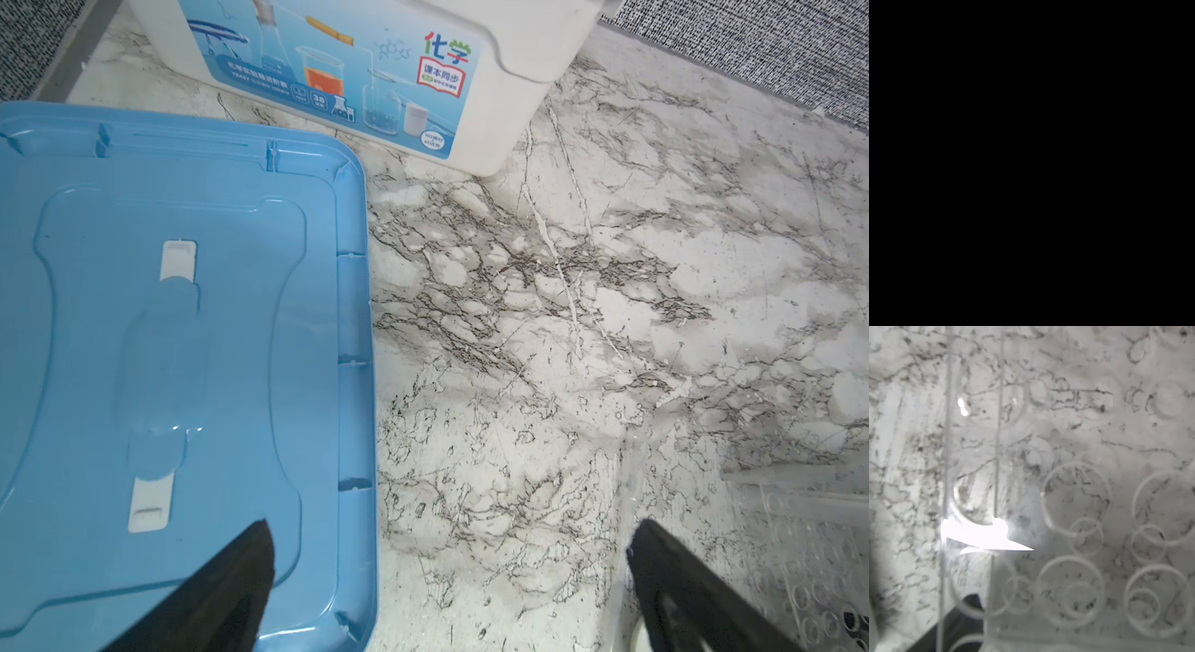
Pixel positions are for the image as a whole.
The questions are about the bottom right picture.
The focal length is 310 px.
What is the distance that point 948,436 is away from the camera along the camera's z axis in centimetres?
10.5

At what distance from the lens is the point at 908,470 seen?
11.1cm

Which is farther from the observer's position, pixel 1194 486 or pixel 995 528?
pixel 995 528

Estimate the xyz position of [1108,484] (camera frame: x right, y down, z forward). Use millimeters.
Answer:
(24, -1, 94)

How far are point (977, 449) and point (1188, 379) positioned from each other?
68 millimetres

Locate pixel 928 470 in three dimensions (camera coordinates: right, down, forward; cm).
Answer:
(-3.1, -0.7, 10.9)

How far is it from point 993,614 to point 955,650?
0.076 feet

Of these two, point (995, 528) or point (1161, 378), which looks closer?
point (1161, 378)

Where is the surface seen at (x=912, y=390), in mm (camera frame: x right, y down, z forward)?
(-35, -29, 105)

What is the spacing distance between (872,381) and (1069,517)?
7.2cm

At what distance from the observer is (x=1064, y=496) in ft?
0.325

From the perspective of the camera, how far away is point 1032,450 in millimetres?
99

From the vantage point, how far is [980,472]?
105mm

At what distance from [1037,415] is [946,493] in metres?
0.038

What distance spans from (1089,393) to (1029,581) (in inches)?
2.37

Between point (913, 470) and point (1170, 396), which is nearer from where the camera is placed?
point (1170, 396)

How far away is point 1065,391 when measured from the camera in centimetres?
9.1

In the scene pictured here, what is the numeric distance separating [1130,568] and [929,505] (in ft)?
0.218

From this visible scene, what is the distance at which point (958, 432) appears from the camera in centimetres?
10.4

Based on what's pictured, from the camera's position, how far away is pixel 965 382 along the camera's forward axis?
0.326 feet

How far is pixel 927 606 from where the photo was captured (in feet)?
0.398
